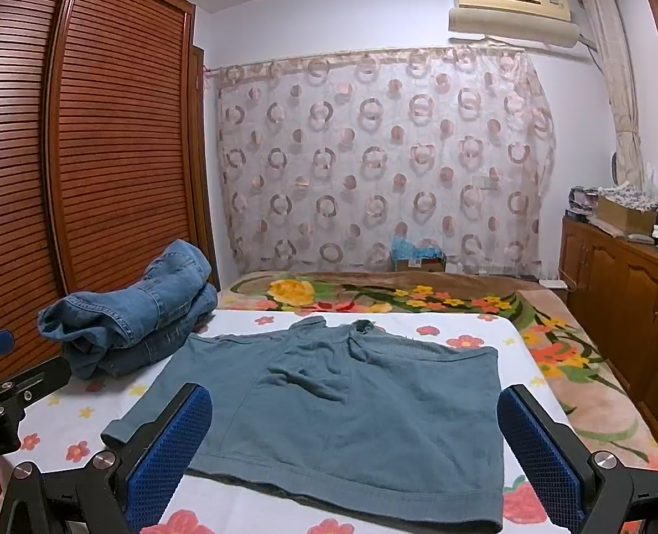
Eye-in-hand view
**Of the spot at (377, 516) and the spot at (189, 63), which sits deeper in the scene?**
In this photo, of the spot at (377, 516) and the spot at (189, 63), the more distant one is the spot at (189, 63).

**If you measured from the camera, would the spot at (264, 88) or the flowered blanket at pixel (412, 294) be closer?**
The spot at (264, 88) and the flowered blanket at pixel (412, 294) differ in depth, and the closer of them is the flowered blanket at pixel (412, 294).

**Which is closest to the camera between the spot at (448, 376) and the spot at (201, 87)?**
Comparing how far the spot at (448, 376) and the spot at (201, 87) are from the camera, the nearer is the spot at (448, 376).

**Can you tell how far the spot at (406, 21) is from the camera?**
The spot at (406, 21) lies at roughly 1.79 m from the camera.

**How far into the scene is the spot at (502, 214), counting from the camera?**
From the viewpoint of this photo, the spot at (502, 214) is 1.93 m away.

